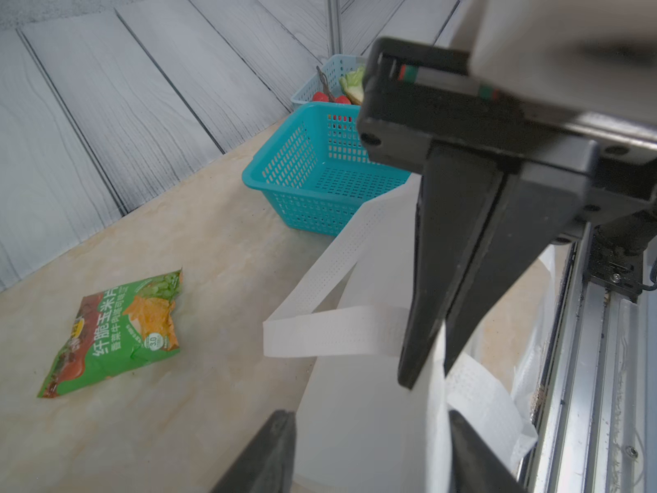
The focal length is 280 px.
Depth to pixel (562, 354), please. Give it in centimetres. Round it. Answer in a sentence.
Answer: The camera is separated from pixel (562, 354) by 30 centimetres.
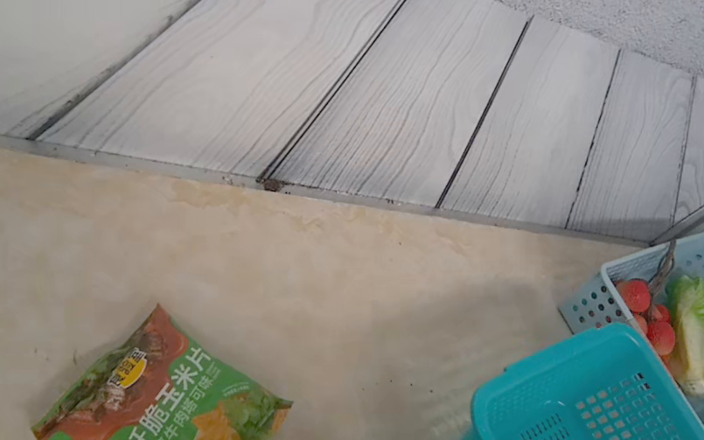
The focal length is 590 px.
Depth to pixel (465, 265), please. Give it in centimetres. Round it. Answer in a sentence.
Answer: The camera is separated from pixel (465, 265) by 71 centimetres.
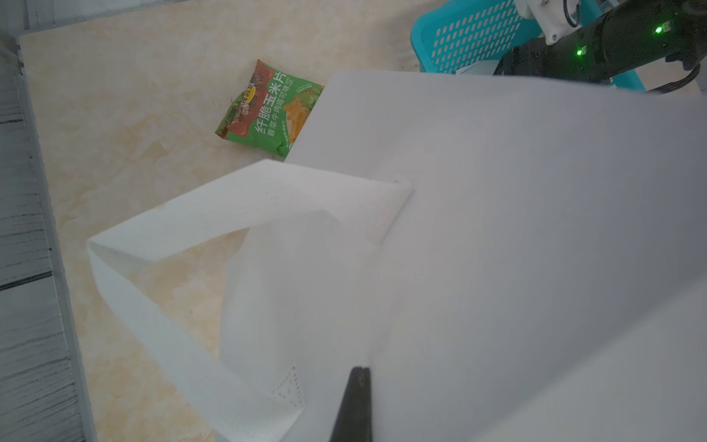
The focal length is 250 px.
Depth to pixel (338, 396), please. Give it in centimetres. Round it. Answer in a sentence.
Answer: The camera is separated from pixel (338, 396) by 7 centimetres.
